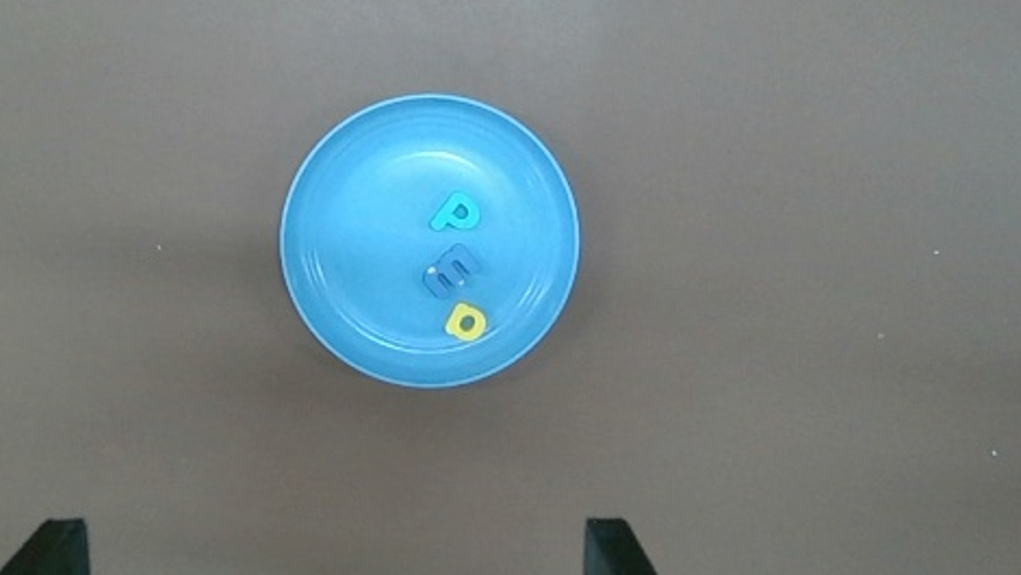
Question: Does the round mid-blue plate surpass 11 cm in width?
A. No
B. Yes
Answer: B.

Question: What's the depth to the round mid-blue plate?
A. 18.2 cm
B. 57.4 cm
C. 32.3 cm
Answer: B.

